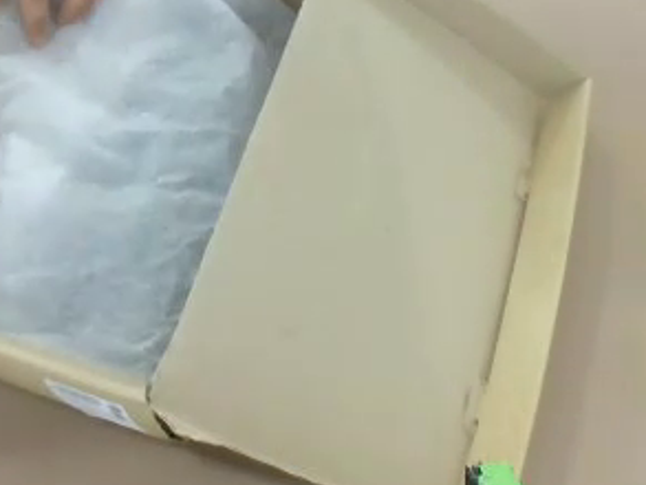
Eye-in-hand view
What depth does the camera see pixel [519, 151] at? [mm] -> That's 552 mm.
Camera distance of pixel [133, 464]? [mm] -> Somewhere near 478 mm.
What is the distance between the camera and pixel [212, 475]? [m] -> It's about 0.476 m away.
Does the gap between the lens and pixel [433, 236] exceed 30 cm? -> yep
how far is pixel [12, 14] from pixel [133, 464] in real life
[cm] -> Close to 30.6 cm.
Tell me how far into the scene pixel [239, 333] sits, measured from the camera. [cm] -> Close to 39.8 cm.
